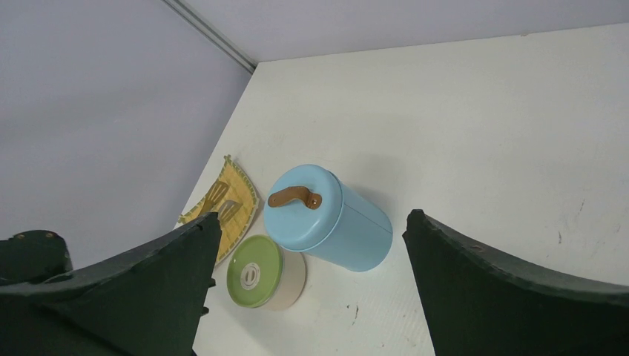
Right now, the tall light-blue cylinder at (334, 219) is 21.2 centimeters from the gripper tips.
